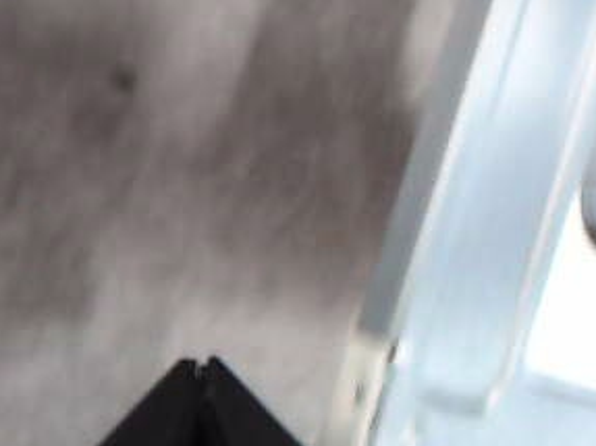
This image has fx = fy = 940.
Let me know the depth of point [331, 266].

roughly 0.170m

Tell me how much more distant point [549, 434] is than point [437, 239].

roughly 0.025m

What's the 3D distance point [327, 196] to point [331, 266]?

roughly 0.013m

